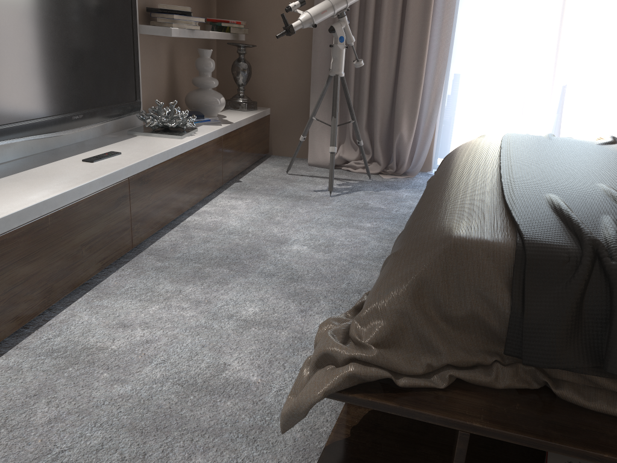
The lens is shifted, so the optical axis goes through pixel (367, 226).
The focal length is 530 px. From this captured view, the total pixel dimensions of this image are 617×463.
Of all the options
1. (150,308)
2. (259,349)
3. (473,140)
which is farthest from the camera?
(473,140)

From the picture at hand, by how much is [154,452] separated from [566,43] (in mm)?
3802

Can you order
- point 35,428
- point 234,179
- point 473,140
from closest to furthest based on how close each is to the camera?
point 35,428
point 473,140
point 234,179

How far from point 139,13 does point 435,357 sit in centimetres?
277

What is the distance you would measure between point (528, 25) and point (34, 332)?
146 inches

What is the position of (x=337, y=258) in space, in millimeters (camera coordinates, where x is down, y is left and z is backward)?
(149, 135, -2463)

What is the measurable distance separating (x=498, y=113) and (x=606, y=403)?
131 inches

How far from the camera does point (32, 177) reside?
6.25 feet

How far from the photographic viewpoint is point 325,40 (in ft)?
13.2

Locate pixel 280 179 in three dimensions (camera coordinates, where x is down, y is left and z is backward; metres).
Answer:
(-0.33, 0.61, -3.73)

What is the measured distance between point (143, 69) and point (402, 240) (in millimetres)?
2430

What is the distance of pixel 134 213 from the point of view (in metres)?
2.28

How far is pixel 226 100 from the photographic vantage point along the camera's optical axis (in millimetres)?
4033

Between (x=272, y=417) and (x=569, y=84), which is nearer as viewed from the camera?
(x=272, y=417)

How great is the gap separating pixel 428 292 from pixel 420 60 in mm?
3080

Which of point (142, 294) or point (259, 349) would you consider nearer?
point (259, 349)

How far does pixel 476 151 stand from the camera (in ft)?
7.12

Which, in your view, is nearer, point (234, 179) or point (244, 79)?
point (234, 179)

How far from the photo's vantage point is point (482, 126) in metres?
4.17

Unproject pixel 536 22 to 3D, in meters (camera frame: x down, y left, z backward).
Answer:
(-1.50, -1.25, -3.89)

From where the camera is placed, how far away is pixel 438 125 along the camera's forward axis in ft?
13.9

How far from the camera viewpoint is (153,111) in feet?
9.52

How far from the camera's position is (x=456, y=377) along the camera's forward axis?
1.15 meters
